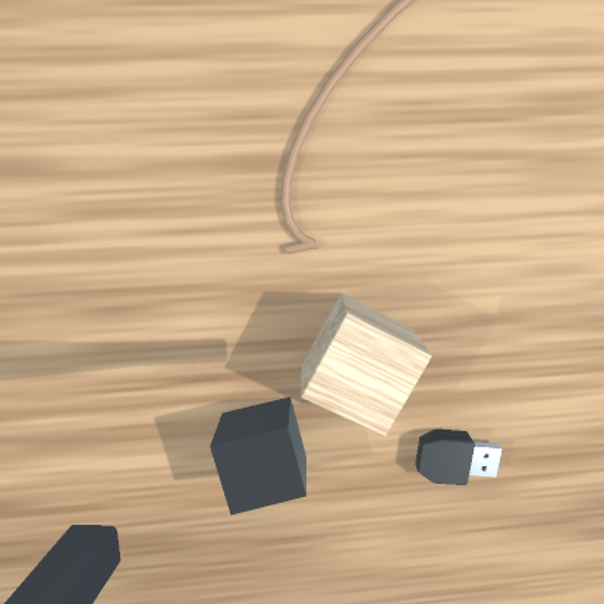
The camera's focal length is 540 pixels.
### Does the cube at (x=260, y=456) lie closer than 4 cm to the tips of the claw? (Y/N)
N

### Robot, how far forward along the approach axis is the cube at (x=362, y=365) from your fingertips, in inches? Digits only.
3.2

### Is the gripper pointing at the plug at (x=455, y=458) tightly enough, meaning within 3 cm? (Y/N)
N

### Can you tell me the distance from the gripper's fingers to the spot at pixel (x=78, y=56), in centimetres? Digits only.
17.4

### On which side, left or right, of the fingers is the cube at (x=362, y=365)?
left

